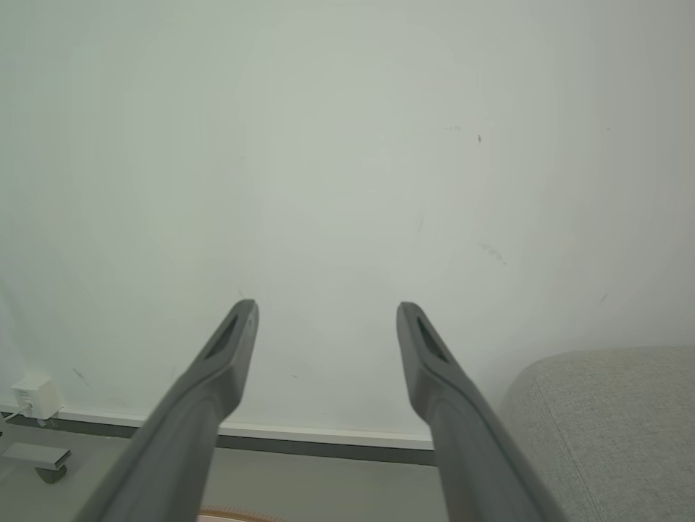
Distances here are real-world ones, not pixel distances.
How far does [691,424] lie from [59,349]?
1.09 meters

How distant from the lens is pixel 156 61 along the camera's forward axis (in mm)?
547

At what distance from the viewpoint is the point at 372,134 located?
0.53 meters

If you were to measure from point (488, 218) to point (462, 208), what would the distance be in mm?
41

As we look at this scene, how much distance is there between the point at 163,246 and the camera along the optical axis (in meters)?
0.64

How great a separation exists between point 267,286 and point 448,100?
0.41 m

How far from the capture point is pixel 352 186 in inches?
21.79

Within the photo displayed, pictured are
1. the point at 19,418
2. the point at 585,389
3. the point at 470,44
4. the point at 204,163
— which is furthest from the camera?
the point at 19,418

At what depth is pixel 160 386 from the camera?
744 mm

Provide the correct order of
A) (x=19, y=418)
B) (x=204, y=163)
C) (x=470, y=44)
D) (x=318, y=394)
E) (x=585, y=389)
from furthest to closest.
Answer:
(x=19, y=418) → (x=318, y=394) → (x=204, y=163) → (x=470, y=44) → (x=585, y=389)

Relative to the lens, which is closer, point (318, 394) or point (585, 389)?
point (585, 389)

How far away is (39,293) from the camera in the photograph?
72.7cm

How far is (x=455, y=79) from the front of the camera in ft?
1.61

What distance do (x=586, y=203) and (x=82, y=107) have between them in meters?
0.82

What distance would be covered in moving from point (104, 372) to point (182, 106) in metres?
0.62

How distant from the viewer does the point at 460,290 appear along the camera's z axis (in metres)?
0.57

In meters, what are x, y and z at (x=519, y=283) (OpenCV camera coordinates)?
(0.263, 0.036, 0.553)

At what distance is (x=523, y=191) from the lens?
515mm

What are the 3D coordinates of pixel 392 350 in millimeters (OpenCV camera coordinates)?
(78, 161, 624)

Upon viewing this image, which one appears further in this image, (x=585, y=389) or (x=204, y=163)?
(x=204, y=163)

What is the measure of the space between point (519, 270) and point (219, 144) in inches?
20.11

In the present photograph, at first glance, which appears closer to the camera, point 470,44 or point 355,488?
point 470,44

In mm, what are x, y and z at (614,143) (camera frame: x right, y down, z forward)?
(349, -153, 479)
